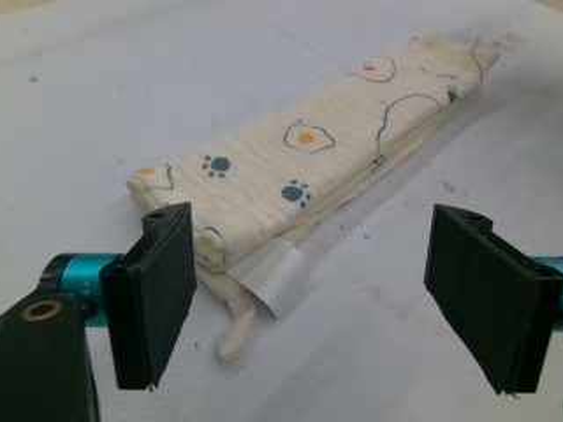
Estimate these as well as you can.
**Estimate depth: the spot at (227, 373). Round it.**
0.16 meters or so.

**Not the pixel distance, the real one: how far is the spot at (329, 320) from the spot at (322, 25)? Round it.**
The distance is about 0.29 meters.

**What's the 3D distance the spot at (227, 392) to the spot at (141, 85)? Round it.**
That's roughly 0.21 meters.

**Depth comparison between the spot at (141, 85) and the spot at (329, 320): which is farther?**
The more distant is the spot at (141, 85).

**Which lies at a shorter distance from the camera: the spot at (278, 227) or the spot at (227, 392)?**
The spot at (227, 392), by the look of it.

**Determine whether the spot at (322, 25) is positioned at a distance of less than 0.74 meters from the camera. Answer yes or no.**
yes

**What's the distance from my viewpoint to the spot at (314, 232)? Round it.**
The camera is 0.21 meters from the spot at (314, 232).

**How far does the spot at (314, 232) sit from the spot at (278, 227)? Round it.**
That's roughly 0.03 meters.

